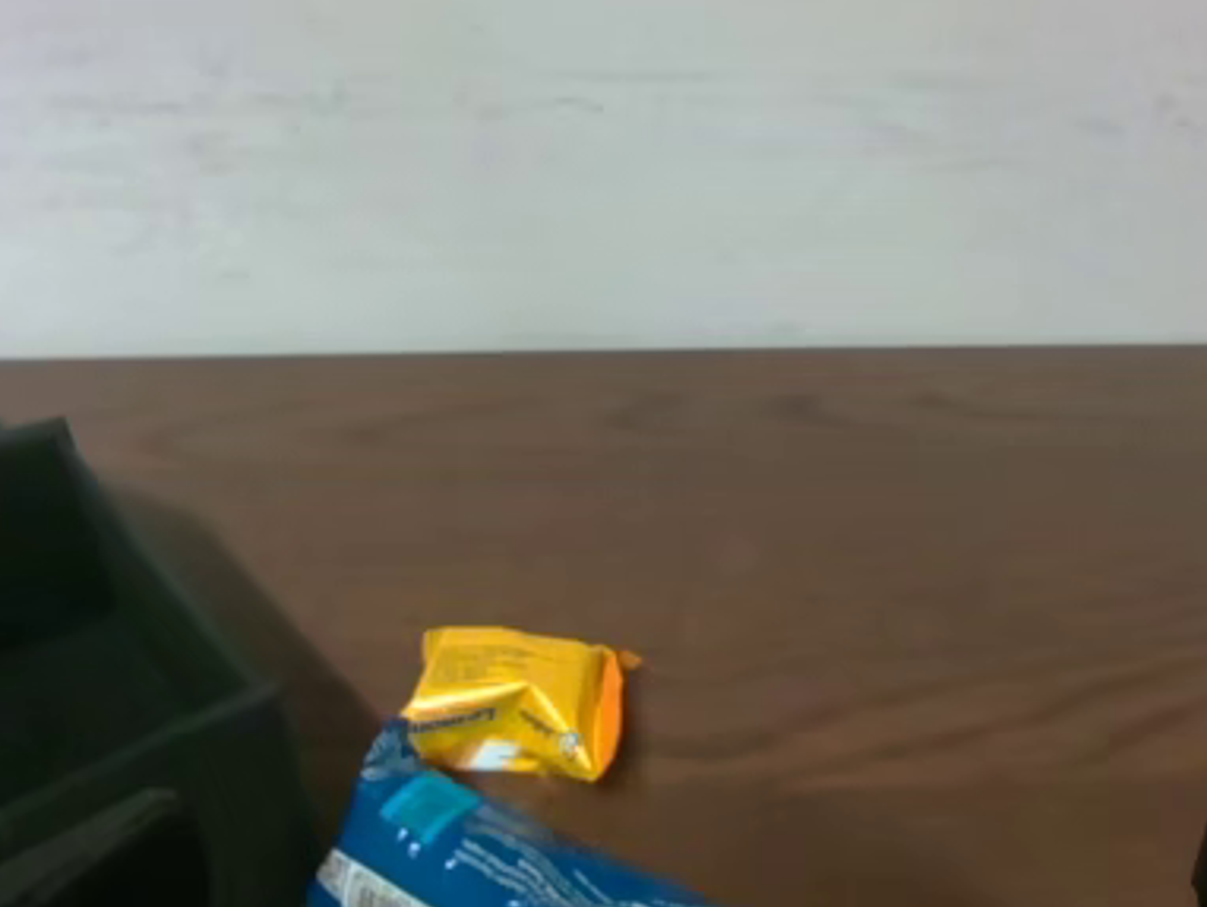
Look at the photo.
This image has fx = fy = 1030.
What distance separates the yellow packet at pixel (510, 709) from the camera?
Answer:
around 308 millimeters
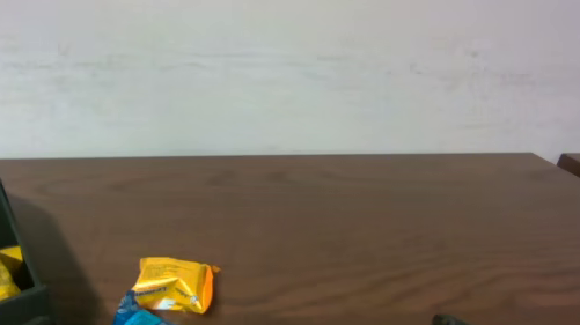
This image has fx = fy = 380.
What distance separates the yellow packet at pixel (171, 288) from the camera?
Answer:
around 308 millimeters
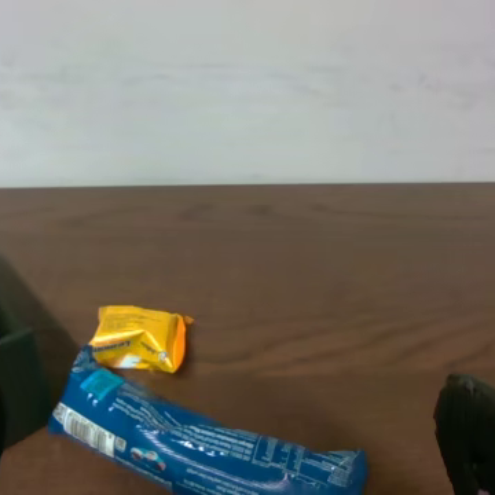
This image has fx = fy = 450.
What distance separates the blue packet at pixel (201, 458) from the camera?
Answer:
around 222 millimeters
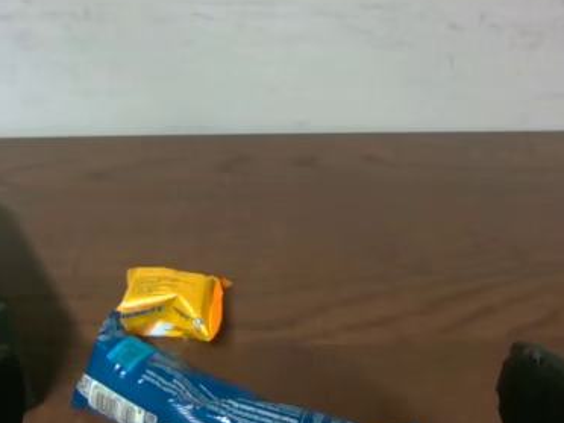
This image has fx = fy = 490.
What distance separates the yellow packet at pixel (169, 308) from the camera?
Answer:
around 308 millimeters
